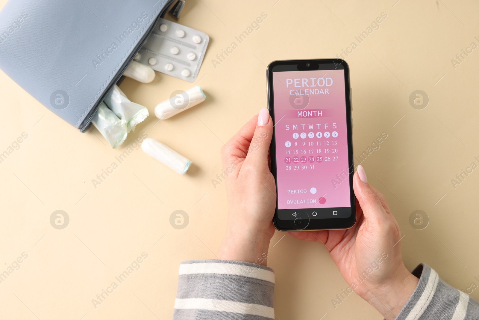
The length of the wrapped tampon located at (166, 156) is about 1.9 inches.
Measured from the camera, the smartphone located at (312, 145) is 13.8 inches away.
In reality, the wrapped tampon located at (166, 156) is 0.6 inches wide.
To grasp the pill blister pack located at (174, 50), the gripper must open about 2.0 inches.
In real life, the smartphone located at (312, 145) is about 5.7 inches long.
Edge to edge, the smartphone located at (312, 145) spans 2.7 inches.
